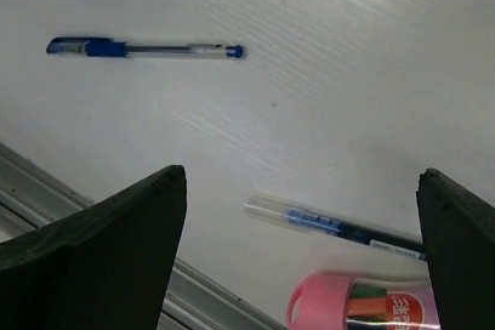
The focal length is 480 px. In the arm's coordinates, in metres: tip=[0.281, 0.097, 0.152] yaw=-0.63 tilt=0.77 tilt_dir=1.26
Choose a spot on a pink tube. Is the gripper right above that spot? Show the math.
Pink tube: pixel (373, 312)
Spot straight below the gripper: (379, 116)
Gap right in the picture ≈ 0.005 m
Gap up in the picture ≈ -0.107 m
Picture right, in the arm's axes = (cos(yaw), sin(yaw)) = (cos(-0.63), sin(-0.63)) = (0.808, -0.589)
Picture up, in the arm's axes = (-sin(yaw), cos(yaw)) = (0.589, 0.808)
Move = gap right * picture right + gap up * picture up = 0.005 * (0.808, -0.589) + (-0.107) * (0.589, 0.808) = (-0.059, -0.089) m
New position = tip + move = (0.281, 0.097) + (-0.059, -0.089) = (0.222, 0.008) m
Length of the move = sqrt((-0.059)^2 + (-0.089)^2) = 0.107 m
Lined up (within 0.02 m)? 0.107 >= 0.02, so no
